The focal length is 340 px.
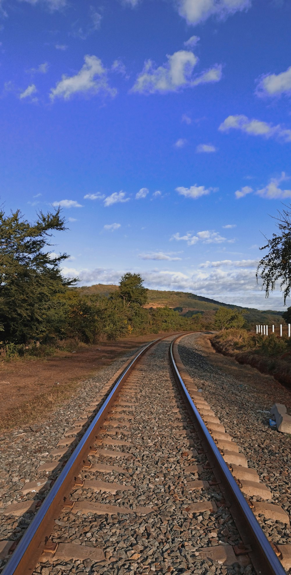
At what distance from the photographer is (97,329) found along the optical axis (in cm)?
2417

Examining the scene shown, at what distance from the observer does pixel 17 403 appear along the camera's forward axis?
7.57 metres

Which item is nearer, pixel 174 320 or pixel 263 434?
pixel 263 434

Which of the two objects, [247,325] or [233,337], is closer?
[233,337]

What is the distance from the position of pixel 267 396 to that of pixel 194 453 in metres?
5.08

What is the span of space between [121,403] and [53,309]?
10.7 meters

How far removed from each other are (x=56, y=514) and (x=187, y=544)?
1167mm

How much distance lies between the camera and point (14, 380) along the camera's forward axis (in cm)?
1037

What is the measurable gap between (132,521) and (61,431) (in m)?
2.69

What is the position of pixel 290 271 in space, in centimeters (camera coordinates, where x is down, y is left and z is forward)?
(-47, -412, 956)

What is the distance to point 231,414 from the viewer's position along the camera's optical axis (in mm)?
6398

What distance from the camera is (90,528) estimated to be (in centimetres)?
292

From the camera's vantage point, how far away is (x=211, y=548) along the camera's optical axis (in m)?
2.67

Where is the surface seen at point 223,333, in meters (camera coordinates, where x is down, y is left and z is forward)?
(3.89, -6.57, 28.30)

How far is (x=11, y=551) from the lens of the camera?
2.60 metres

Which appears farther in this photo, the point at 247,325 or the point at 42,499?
the point at 247,325

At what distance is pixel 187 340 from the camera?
88.6 ft

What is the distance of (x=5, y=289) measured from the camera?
14047 mm

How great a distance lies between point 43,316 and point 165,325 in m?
29.7

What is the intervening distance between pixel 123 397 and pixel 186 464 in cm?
351

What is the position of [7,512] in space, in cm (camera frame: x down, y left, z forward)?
(213, 130, 318)

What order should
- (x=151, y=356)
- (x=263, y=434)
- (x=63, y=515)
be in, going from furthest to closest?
(x=151, y=356)
(x=263, y=434)
(x=63, y=515)

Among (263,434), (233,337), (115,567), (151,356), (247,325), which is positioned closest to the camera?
(115,567)
